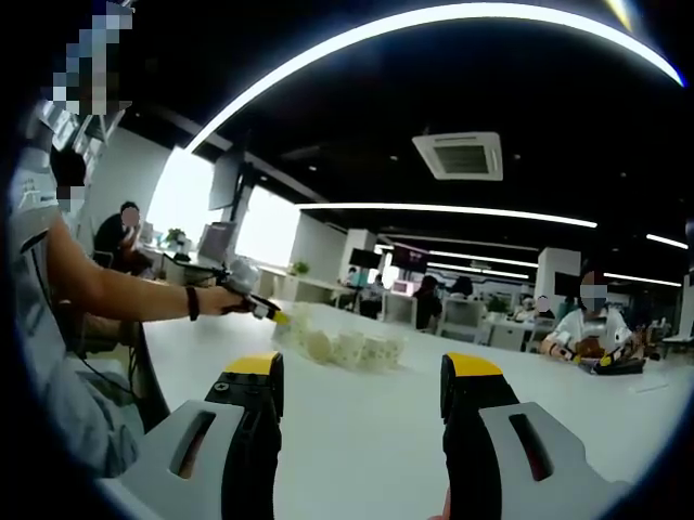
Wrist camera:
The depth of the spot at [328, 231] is 6.70 meters.
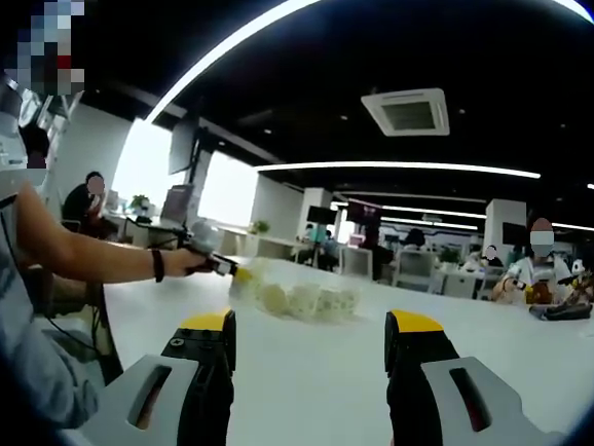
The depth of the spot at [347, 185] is 6.10 meters.
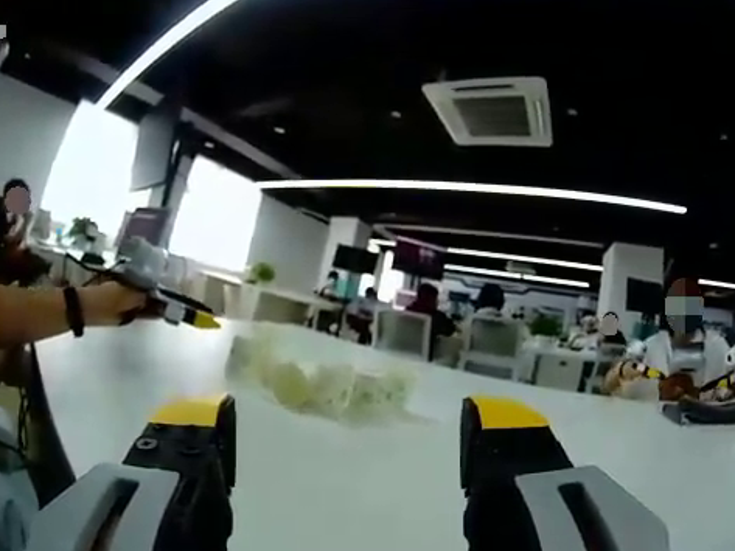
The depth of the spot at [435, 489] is 0.33 meters.
